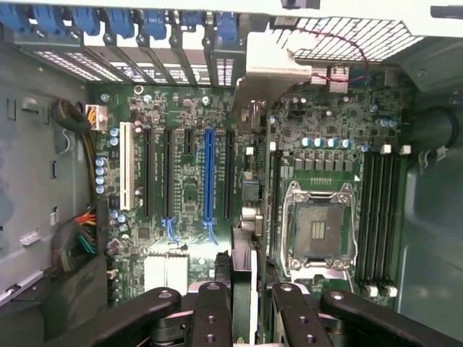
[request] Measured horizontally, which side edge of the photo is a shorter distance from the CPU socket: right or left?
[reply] Right.
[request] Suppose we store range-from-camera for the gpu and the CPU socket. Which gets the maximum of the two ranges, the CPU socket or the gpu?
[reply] The CPU socket.
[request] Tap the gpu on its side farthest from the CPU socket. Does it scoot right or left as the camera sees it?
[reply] Right.
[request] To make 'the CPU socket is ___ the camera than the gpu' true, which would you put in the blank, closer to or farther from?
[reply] Farther from.
